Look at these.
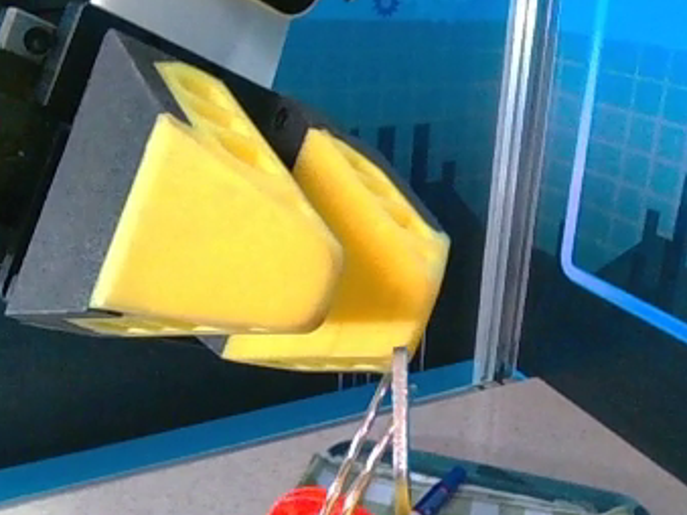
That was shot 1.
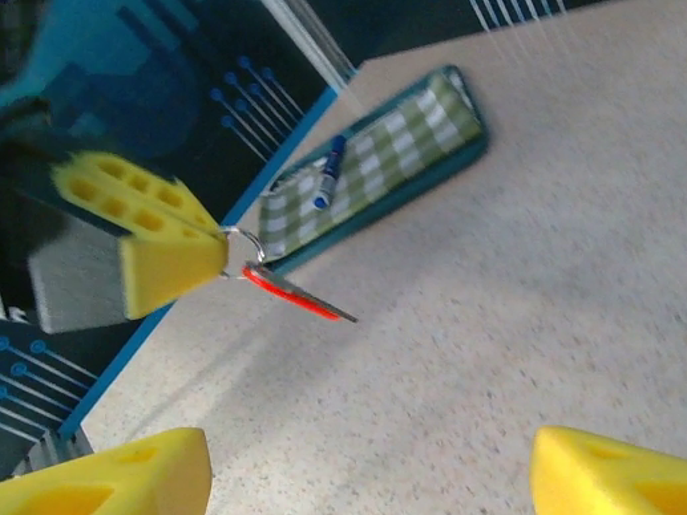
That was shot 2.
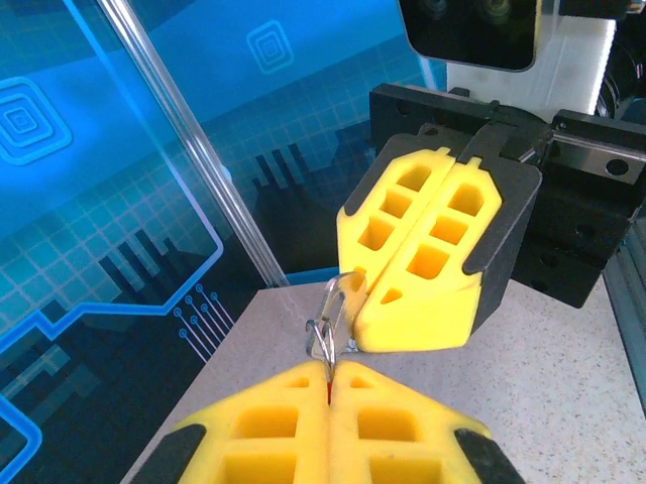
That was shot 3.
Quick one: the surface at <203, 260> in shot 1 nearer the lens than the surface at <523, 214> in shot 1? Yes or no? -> Yes.
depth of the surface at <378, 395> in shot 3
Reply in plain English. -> About 7.4 cm from the camera.
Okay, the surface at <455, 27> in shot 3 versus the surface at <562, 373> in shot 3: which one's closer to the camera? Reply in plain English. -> The surface at <455, 27> in shot 3 is nearer.
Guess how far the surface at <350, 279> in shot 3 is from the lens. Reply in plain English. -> 11.5 cm, roughly.
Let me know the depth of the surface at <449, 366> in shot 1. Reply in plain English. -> 99.4 cm, roughly.
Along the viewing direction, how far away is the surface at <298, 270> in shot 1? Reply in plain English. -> Estimated at 12.9 cm.
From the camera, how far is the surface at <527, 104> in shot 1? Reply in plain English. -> That's 87.1 cm.
